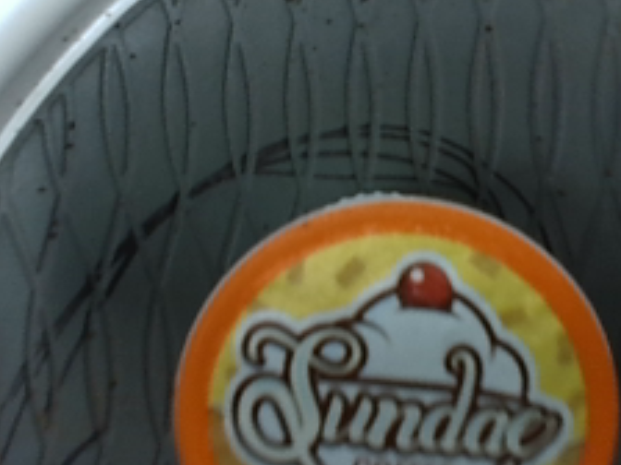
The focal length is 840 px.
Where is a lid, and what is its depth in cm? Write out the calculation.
Location: (395, 347)
Endpoints: (187, 345), (605, 345)
Apparent size = 605 - 187 = 418 px
Real size ≈ 4.7 cm
Depth = focal length · real size / apparent size = 840 · 4.7 / 418 = 9.4 cm
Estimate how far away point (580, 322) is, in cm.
9.5
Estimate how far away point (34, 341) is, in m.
0.145
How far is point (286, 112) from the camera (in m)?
0.139
